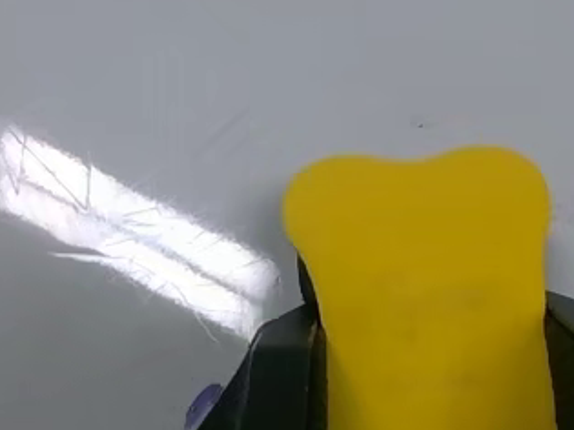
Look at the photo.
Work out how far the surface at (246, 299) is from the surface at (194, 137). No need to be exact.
0.03 meters
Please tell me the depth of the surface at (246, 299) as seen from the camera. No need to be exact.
0.11 meters
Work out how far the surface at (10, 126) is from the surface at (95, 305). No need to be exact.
0.03 meters
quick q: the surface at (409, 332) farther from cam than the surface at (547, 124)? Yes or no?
no
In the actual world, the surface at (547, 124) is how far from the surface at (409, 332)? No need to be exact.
0.05 meters
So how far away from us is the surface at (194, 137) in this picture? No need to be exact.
0.12 meters
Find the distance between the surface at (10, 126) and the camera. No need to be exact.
0.12 meters
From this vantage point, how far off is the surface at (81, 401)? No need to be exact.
0.11 meters
